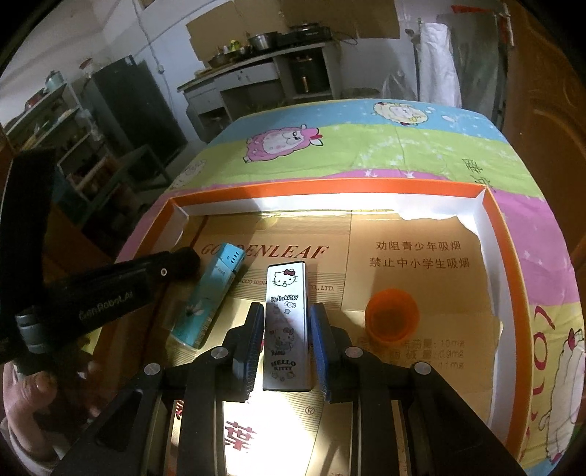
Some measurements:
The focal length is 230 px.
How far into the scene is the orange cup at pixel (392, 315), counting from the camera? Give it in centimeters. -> Around 11.1 centimeters.
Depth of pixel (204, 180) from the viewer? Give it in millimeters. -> Around 289 millimeters.
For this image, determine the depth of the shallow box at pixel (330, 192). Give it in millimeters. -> Around 169 millimeters.
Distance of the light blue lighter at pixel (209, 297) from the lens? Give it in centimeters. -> Around 14.6 centimeters.
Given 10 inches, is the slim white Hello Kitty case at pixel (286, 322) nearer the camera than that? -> Yes.
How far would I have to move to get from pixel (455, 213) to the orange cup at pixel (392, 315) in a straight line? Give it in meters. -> Around 0.102 meters.
